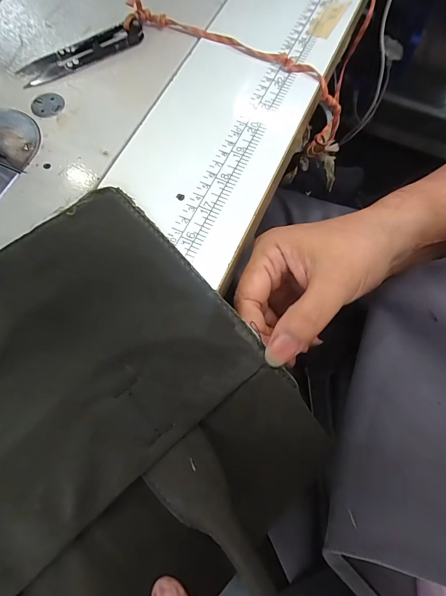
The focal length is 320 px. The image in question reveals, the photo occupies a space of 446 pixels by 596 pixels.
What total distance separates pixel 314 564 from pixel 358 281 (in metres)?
0.212

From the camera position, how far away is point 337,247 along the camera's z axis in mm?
185

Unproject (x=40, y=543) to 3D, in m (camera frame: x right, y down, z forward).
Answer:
(-0.082, 0.110, 0.143)

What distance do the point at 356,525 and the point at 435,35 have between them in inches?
54.93

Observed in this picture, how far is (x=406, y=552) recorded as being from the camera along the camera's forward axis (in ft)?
0.378

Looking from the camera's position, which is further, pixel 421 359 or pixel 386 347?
pixel 386 347

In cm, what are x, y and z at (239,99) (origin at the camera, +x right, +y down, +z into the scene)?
(1.3, -15.0, 24.1)

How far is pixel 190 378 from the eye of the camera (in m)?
0.168

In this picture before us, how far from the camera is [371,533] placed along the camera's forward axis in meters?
0.127

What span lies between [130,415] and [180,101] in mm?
221

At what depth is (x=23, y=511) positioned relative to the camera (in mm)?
146

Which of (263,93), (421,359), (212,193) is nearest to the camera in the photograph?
(421,359)

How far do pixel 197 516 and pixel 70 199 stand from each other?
196mm

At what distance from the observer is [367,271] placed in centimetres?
18.4

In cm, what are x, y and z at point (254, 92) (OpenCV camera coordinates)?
(2.4, -15.6, 24.3)

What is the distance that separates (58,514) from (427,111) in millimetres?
1170

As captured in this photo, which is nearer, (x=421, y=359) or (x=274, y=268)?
(x=421, y=359)

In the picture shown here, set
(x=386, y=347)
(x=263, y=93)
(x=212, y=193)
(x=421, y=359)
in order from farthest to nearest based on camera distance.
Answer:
(x=263, y=93) → (x=212, y=193) → (x=386, y=347) → (x=421, y=359)

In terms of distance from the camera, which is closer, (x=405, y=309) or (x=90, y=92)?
(x=405, y=309)

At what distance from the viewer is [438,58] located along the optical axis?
38.36 inches

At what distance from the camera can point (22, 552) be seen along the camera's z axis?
0.143 meters

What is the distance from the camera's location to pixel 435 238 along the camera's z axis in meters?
0.216

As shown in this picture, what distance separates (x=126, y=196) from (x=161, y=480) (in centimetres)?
16.7
